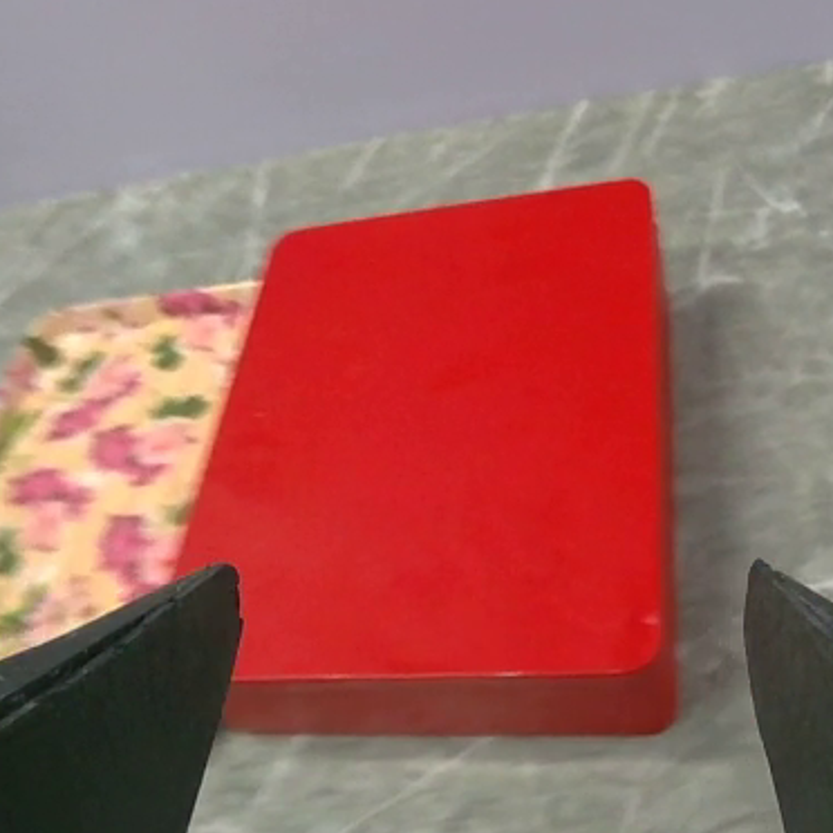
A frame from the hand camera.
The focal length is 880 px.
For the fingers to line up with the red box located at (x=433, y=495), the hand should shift 1.1 in left.
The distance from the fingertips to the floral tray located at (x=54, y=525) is 16.3 in.
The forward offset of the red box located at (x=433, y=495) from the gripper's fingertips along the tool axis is 5.4 in.
